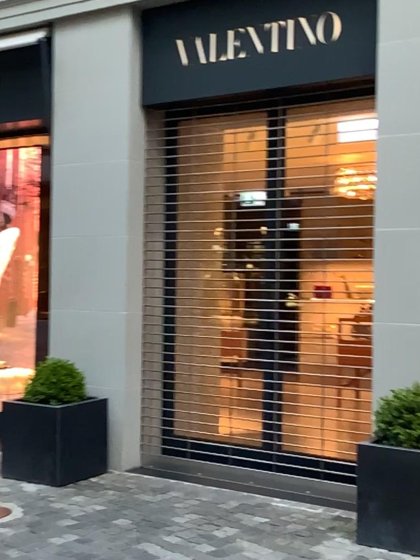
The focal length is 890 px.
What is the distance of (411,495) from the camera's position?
4.32 m

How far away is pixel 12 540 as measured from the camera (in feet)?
14.3

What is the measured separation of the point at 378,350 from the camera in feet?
16.5

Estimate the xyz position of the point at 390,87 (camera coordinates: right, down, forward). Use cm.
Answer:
(100, -107, 496)

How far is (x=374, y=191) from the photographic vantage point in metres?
5.03

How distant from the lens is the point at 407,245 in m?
4.92

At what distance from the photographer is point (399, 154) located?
16.2 feet

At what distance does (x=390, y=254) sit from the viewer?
4959mm

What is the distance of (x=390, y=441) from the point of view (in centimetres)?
441

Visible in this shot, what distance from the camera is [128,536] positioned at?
176 inches
